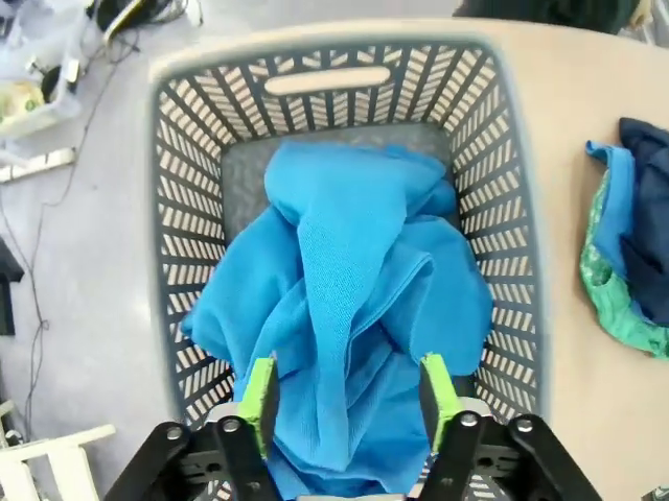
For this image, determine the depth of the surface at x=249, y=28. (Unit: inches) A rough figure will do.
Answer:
Its depth is about 48 in.
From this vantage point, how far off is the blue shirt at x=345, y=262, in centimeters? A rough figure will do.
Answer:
17 cm from the camera.
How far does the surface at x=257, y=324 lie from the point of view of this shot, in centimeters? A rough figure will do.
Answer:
18 cm, roughly.
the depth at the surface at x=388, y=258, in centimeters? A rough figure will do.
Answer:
Somewhere near 19 cm.
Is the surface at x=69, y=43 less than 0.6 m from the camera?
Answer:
nope
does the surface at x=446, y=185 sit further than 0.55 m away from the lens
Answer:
nope
